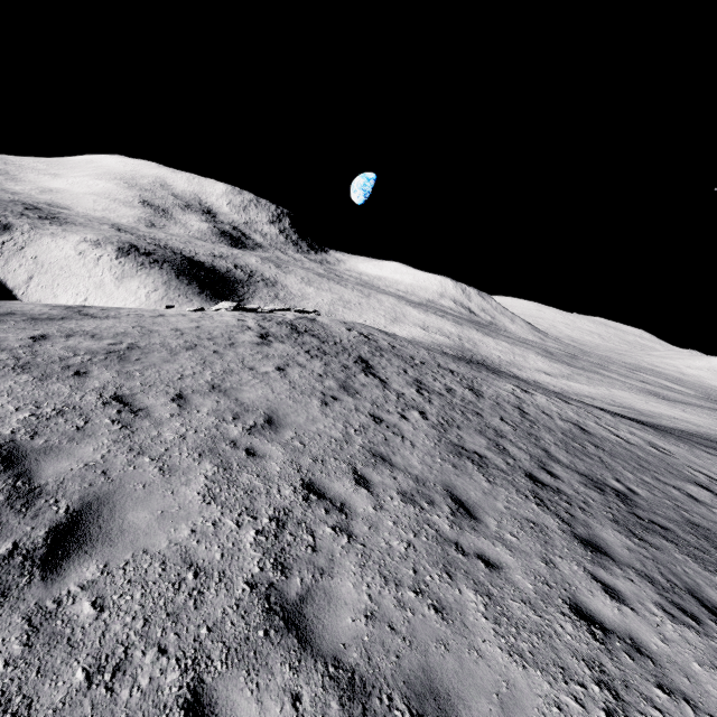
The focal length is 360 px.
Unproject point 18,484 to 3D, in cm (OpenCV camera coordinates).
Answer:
(-400, 148, 422)

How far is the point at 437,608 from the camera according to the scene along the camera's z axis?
13.9ft

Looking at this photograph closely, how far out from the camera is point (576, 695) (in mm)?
3684

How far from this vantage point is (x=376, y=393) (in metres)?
11.8

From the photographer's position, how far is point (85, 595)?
10.7 ft

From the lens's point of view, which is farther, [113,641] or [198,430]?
[198,430]

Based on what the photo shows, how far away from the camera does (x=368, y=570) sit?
14.7ft

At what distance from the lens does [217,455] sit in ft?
19.4

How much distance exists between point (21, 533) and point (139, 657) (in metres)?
1.91

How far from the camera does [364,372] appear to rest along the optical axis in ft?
45.8

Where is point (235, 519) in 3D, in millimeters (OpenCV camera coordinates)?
(-1600, 2097, 4676)

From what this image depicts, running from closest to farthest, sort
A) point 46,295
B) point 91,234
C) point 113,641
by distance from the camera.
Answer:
point 113,641
point 46,295
point 91,234

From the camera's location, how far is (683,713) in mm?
3834

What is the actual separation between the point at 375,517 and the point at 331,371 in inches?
299

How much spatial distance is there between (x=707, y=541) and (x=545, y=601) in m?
6.34

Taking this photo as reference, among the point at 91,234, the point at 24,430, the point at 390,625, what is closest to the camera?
the point at 390,625

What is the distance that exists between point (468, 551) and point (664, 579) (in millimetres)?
3792

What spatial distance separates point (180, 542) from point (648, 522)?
31.8 feet

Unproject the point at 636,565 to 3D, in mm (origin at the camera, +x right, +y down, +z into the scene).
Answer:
(4926, 3658, 6344)

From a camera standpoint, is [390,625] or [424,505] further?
[424,505]

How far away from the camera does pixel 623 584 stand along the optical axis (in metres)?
5.70

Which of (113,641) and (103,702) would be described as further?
(113,641)

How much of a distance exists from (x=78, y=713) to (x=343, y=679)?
1.98 meters
